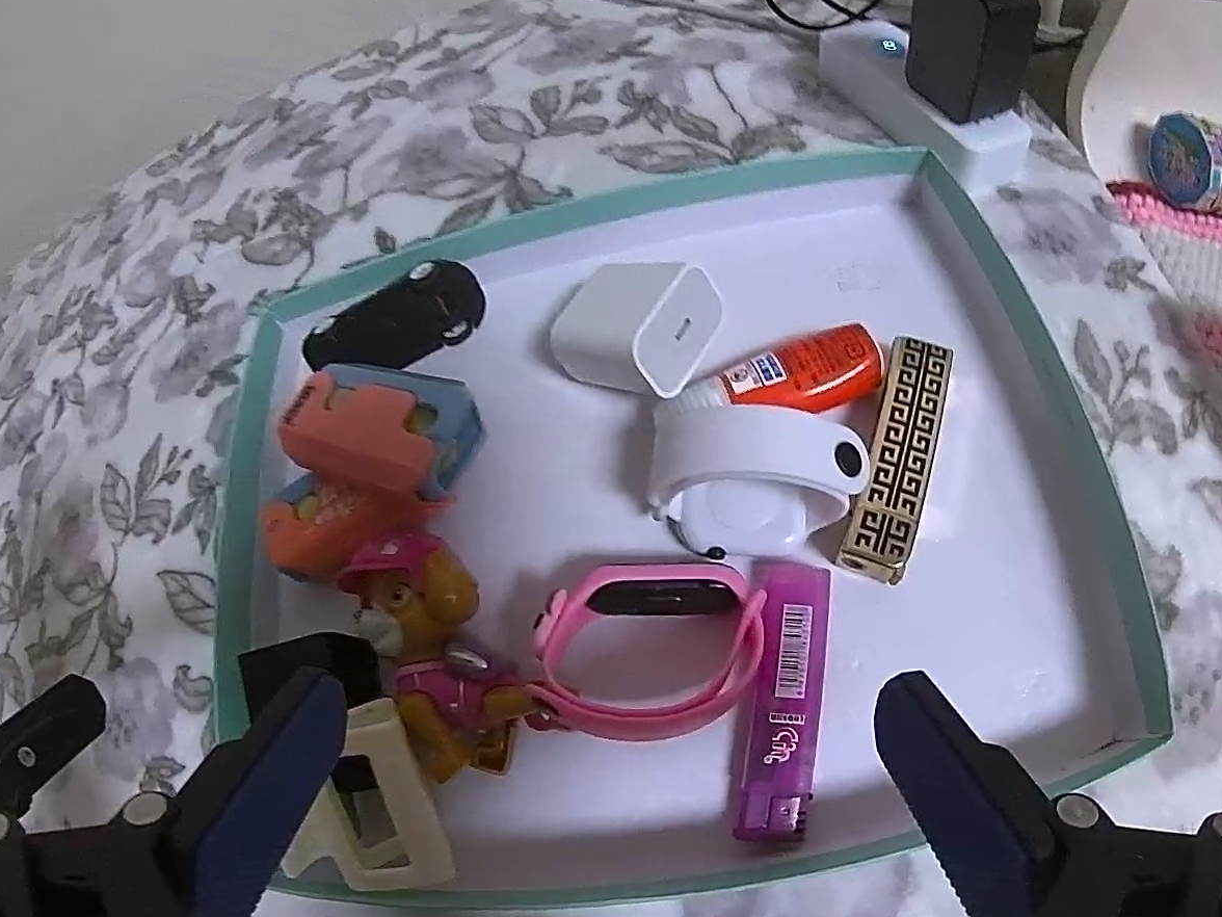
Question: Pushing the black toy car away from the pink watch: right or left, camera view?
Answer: left

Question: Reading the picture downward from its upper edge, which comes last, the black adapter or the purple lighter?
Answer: the purple lighter

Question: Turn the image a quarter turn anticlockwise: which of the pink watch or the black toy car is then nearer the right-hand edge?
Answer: the pink watch

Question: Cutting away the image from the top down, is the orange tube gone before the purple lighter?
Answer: yes

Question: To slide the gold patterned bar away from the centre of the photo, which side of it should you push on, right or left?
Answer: left

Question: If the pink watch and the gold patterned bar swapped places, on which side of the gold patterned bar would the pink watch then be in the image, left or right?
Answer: right

